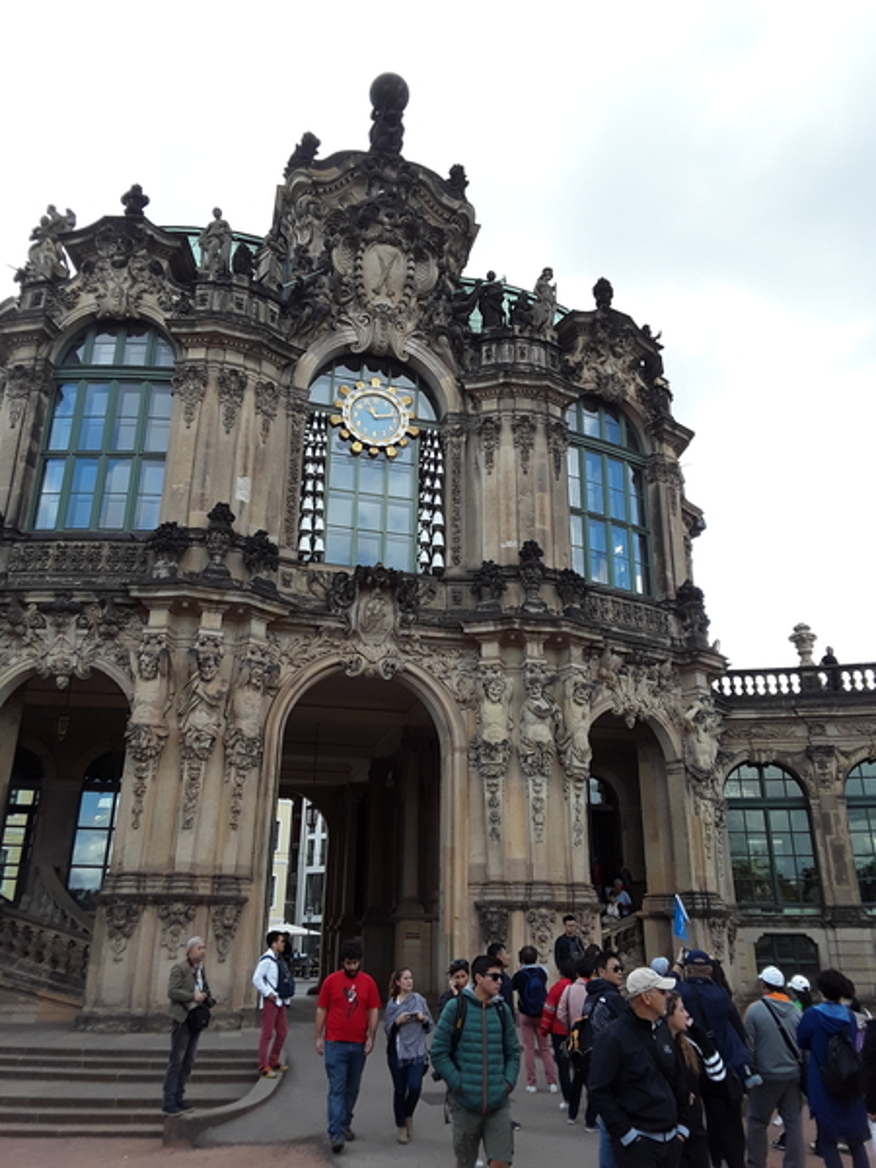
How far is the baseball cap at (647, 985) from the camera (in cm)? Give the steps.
Endpoints: (624, 988), (674, 978)
Actual size: about 30.4 cm
Size in the image = sqrt((674 - 624)^2 + (988 - 978)^2) = 51 px
Focal length: about 910 px
Depth = focal length * actual size / size in the image = 910 * 30.4 / 51 = 542.4 cm
